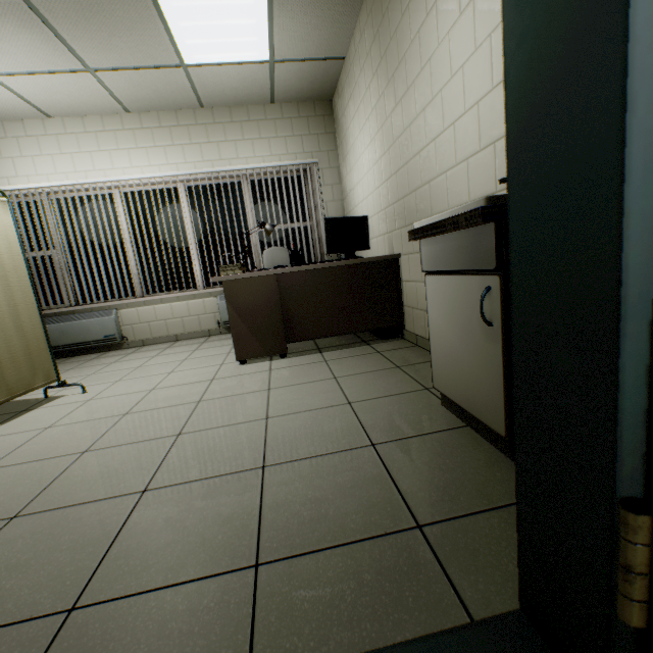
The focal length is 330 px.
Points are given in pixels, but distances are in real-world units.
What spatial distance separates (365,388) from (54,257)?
504 cm

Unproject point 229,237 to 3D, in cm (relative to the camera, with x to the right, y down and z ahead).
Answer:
(-155, -142, 520)

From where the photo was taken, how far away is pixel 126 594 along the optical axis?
0.91m

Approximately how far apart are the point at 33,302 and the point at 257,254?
2991 millimetres

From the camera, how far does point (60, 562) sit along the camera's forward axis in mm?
1056

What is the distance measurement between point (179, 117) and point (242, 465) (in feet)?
16.9

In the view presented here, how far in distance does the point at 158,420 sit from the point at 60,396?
155cm

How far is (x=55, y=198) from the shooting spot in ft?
15.0

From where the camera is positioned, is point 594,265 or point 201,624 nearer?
point 594,265

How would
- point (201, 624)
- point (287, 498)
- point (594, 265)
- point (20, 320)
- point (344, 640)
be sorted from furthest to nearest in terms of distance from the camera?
point (20, 320), point (287, 498), point (201, 624), point (344, 640), point (594, 265)

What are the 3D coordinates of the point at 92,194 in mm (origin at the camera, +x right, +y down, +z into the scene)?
(-3303, -1864, 4605)

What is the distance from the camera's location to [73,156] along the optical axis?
15.0 ft

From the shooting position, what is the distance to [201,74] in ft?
12.9

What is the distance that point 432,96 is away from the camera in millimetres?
2221

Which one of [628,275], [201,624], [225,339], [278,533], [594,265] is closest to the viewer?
[628,275]

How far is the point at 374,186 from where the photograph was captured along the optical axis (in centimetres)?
363

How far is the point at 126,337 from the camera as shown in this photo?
499 centimetres

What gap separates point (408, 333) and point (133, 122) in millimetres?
4808

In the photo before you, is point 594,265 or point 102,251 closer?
point 594,265

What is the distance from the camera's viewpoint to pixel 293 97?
471 cm

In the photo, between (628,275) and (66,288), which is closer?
(628,275)

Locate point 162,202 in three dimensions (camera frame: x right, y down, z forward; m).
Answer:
(-2.50, -1.89, 4.98)

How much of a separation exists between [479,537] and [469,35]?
2.36 m
